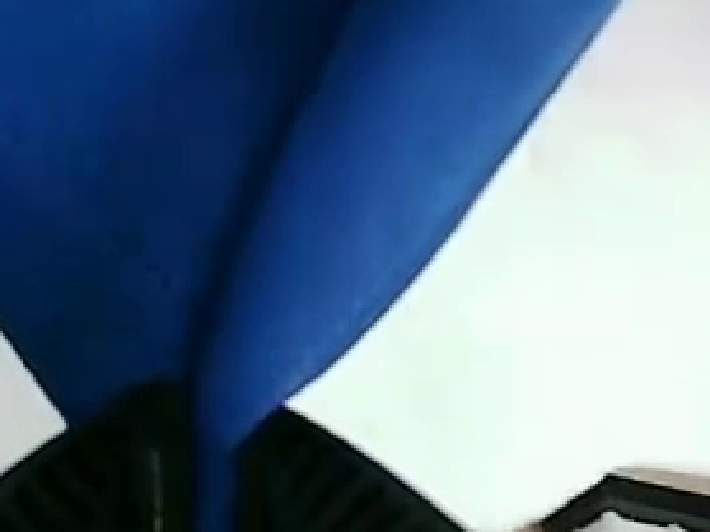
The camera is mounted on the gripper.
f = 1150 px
Q1. Depth to the point at (x=355, y=113), please.
A1. 13.7 cm.

Q2. From where the camera stands, is the point at (x=662, y=525) or the point at (x=388, y=342) closer?
A2. The point at (x=388, y=342).

Q3. In three-dimensional space, how far apart are the point at (x=388, y=342) and the point at (x=662, y=525)?
A3. 8.1 cm.

Q4. The point at (x=571, y=128) and the point at (x=403, y=456): which of them is farther from the lens?
A4. The point at (x=403, y=456).

Q5. Which one is more in the foreground, the point at (x=370, y=528) or the point at (x=69, y=164)?
A5. The point at (x=370, y=528).

